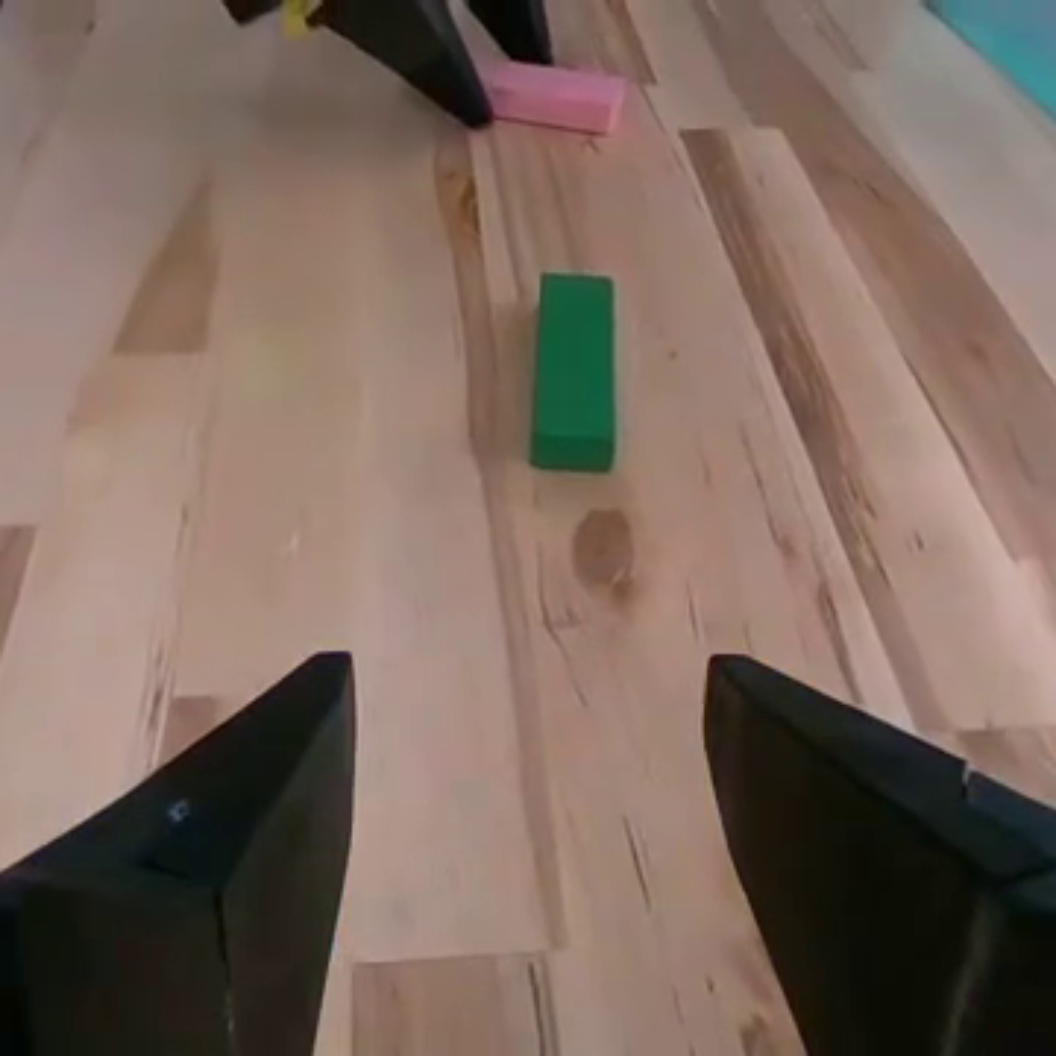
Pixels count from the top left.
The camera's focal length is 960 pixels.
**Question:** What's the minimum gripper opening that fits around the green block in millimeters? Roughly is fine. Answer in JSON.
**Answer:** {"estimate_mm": 23}

